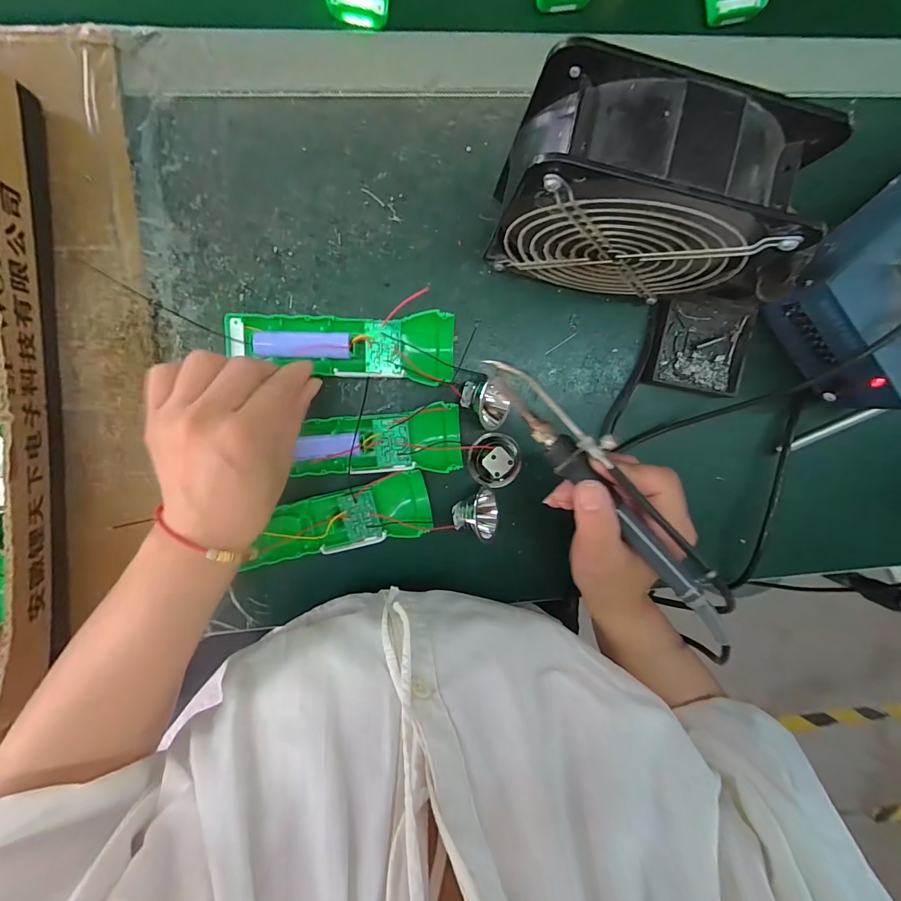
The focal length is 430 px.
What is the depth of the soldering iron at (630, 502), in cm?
24.6
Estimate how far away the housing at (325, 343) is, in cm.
30.7
